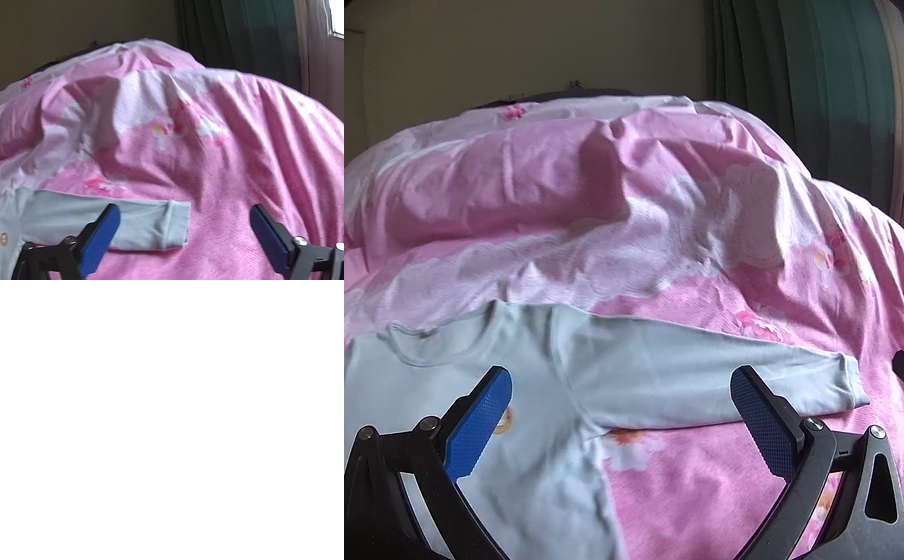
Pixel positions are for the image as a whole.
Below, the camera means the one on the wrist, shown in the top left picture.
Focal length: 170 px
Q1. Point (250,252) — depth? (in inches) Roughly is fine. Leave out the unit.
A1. 6

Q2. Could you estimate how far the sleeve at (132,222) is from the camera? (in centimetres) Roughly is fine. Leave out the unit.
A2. 20

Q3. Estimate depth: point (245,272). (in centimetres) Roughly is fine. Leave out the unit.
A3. 13

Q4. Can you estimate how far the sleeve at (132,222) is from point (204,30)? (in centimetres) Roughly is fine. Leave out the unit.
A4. 188

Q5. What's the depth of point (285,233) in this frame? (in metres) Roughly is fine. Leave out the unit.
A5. 0.06

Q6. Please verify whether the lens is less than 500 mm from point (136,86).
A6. yes

